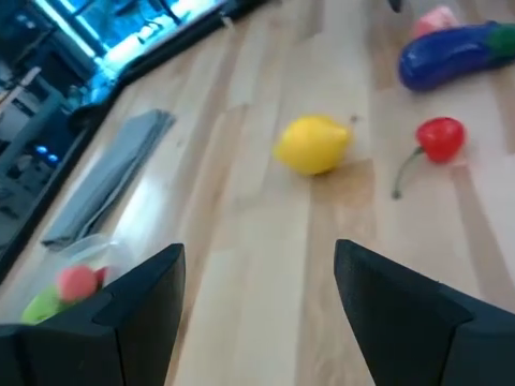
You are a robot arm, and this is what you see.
- Q: in the gripper's own frame, how should the end effector translate to align with the cherry near column 438, row 136?
- In the plane perpendicular to the gripper's axis, the tool must move to align with the cherry near column 438, row 136 by 11.7 cm to the right and 1.8 cm up.
- How far does the TCP still need to travel forward to reach the level of the eggplant near column 462, row 56?
- Only counting the approach direction, the eggplant near column 462, row 56 is forward of the fingertip plane by 15.4 cm.
- How far do I need to slide sideways to line up with the lemon near column 312, row 145?
- For the fingers to line up with the lemon near column 312, row 145, the hand should shift 5.2 cm to the right.
- Do you need to move left to be aligned with the eggplant near column 462, row 56? Return a boolean.
- false
- tcp to the cherry near column 438, row 136 along the approach axis, how far
- Looking down the gripper's axis, the fingertips are behind the cherry near column 438, row 136 by 11.1 cm.
- Work out whether, in its camera frame, the gripper shifts up or down to point straight at the eggplant near column 462, row 56.
- In my own camera frame, to point at the eggplant near column 462, row 56 I have to go up.
